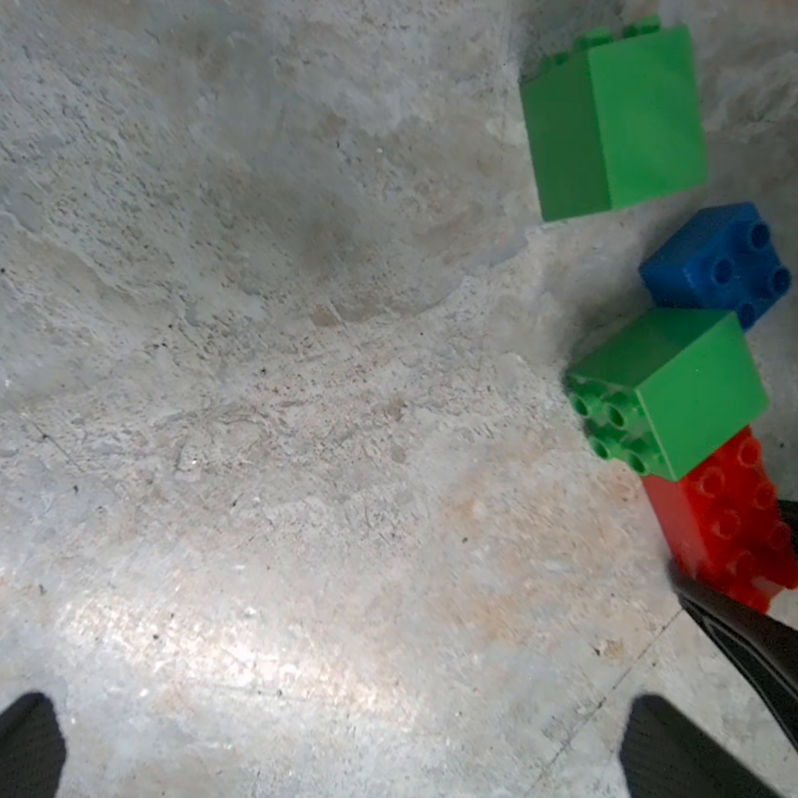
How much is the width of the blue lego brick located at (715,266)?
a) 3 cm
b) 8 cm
a)
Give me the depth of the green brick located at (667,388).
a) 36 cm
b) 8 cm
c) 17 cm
c)
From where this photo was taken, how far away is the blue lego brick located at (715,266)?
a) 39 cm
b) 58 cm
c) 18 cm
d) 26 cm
c)
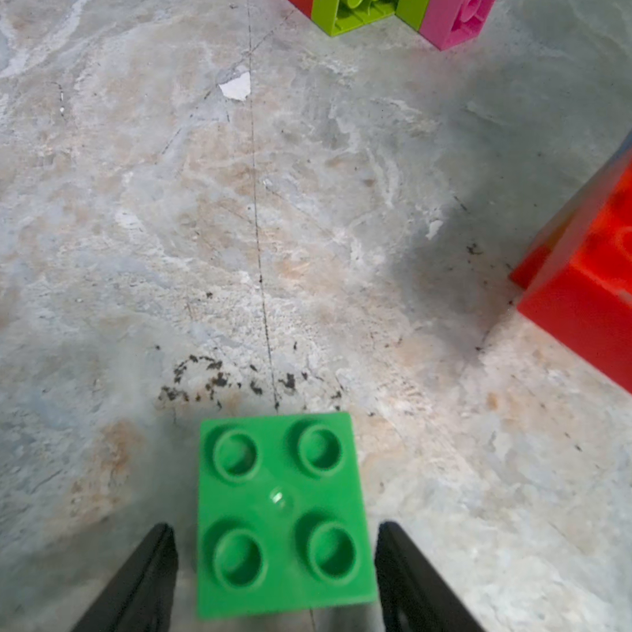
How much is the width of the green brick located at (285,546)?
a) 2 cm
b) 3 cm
b)
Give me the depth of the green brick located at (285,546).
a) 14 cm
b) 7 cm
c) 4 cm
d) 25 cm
b)
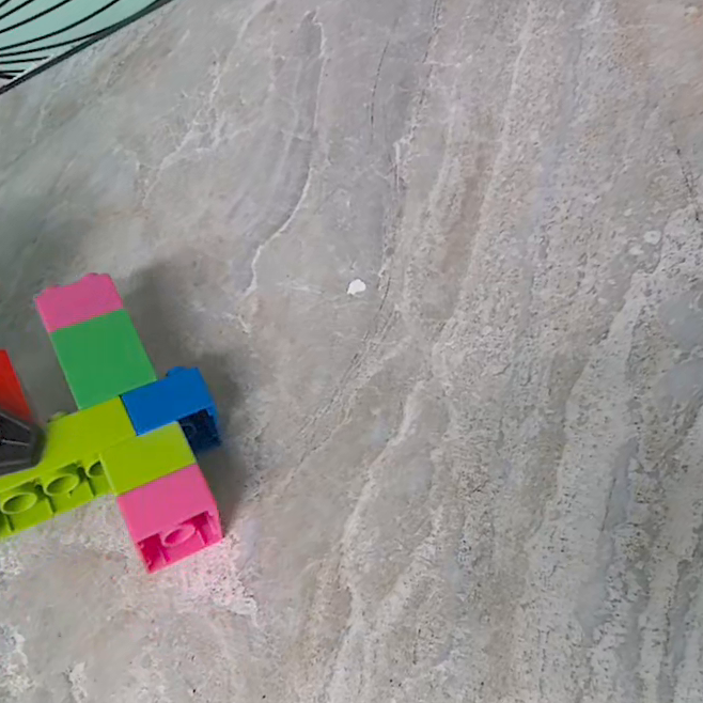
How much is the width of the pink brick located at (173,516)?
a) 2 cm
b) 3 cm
b)
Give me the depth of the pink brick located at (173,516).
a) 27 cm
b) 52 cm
a)
